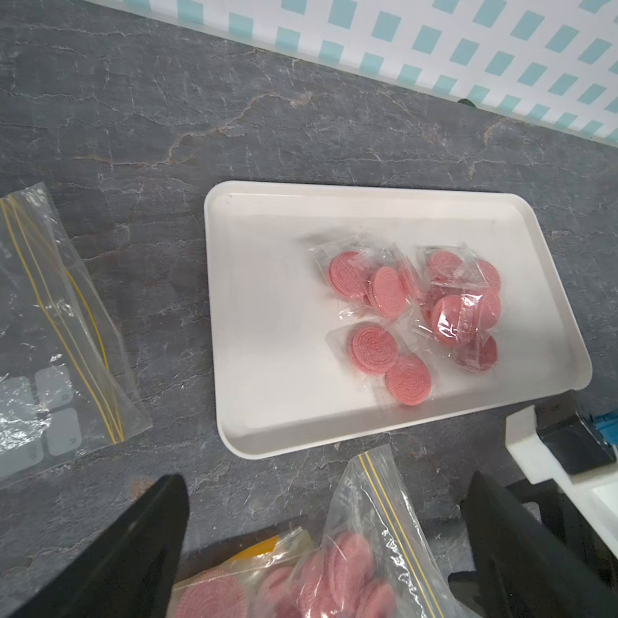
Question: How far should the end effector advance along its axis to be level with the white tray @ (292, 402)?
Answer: 160 mm

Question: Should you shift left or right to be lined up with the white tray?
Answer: left

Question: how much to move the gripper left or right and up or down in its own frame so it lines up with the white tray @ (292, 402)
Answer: 25 mm left; 114 mm down

